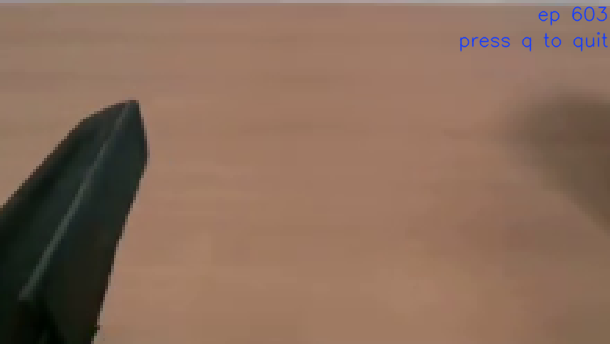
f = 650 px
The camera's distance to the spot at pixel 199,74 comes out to 72.0 centimeters.
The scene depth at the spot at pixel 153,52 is 77.0 centimeters.
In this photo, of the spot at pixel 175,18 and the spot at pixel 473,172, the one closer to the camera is the spot at pixel 473,172.
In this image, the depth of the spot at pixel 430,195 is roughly 53.5 centimeters.
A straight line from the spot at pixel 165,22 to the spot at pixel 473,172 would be 47.6 centimeters long.
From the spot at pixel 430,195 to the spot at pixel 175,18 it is 47.7 centimeters.
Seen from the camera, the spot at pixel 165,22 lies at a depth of 84.2 centimeters.
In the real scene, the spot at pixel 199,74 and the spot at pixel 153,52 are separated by 8.6 centimeters, point to point.
